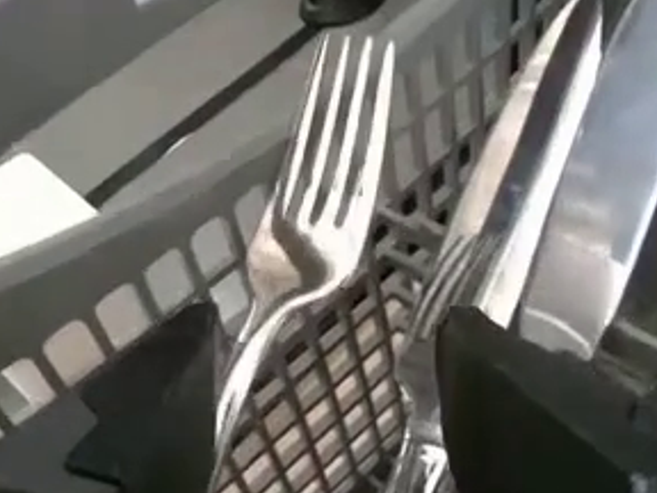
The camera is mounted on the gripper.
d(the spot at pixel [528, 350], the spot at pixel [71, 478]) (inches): 2.2
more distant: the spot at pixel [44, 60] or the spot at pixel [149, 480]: spot at pixel [44, 60]
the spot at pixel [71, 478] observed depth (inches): 2.3
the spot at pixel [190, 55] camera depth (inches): 83.7
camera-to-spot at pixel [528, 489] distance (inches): 3.0
